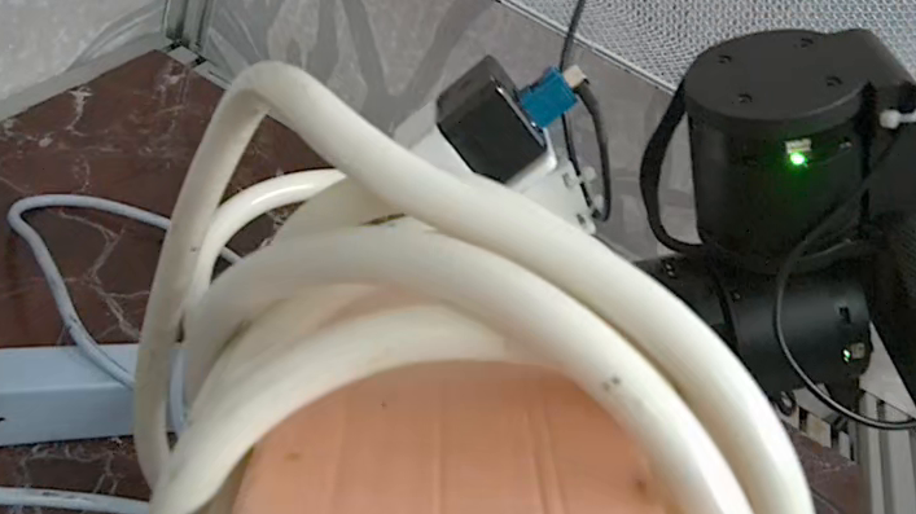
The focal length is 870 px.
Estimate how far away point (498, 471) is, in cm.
10.2
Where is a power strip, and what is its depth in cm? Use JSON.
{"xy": [23, 395], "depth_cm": 44.6}
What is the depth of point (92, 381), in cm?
46.2
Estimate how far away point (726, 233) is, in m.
0.302
